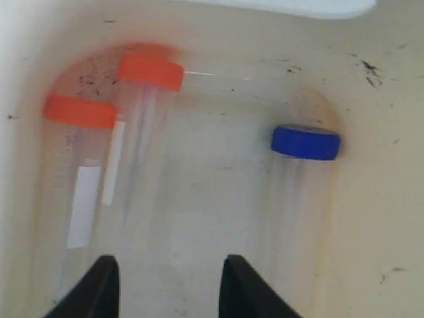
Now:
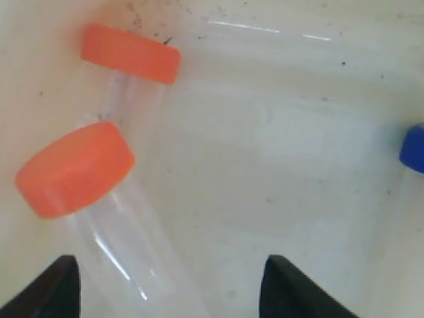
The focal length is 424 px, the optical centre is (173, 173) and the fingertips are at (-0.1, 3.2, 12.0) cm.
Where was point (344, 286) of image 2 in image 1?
[243, 238]
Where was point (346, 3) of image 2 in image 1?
[229, 53]
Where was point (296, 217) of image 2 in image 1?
[212, 195]
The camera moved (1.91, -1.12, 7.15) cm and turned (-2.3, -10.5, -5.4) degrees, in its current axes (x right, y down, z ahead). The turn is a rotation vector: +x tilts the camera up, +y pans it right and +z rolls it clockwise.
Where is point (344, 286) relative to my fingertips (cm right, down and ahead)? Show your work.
In image 1: (243, 238)
Lens distortion: small
Corrected for the turn = (243, 238) rotated by (2.3, 10.5, 5.4) degrees = (319, 234)
Parallax in y = 234 - 286 = -52 px
Pixels from centre = 234 - 173 = 61 px
Depth = (focal length * move down - pixels from centre * move ahead) / parallax = (424 * (-1.12) - 61 * 7.15) / (-52) = (-474.88 - 436.15) / (-52) = -911.03 / (-52) = 17.5 cm
Right of the camera = (x - centre x) * depth / focal length = (344 - 173) * 17.5 / 424 = 7.1 cm
Down from the camera = (y - centre y) * depth / focal length = (286 - 173) * 17.5 / 424 = 4.7 cm
From the fingertips = (right, down, depth) - fingertips = (7.1, 4.7, 17.5) - (-0.1, 3.2, 12.0) = (7.2, 1.5, 5.5) cm
Between the fingers? no
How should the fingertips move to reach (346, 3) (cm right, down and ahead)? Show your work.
In image 1: (229, 53)
Lens distortion: small
Corrected for the turn = (229, 53) rotated by (2.3, 10.5, 5.4) degrees = (325, 38)
Parallax in y = 38 - 3 = 35 px
Pixels from centre = 38 - 173 = -135 px
Depth = (focal length * move down - pixels from centre * move ahead) / parallax = (424 * (-1.12) - (-135) * 7.15) / 35 = (-474.88 - (-965.25)) / 35 = 490.37 / 35 = 14.0 cm
Right of the camera = (x - centre x) * depth / focal length = (346 - 173) * 14.0 / 424 = 5.7 cm
Down from the camera = (y - centre y) * depth / focal length = (3 - 173) * 14.0 / 424 = -5.6 cm
From the fingertips = (right, down, depth) - fingertips = (5.7, -5.6, 14.0) - (-0.1, 3.2, 12.0) = (5.8, -8.8, 2.0) cm
Between the fingers? no
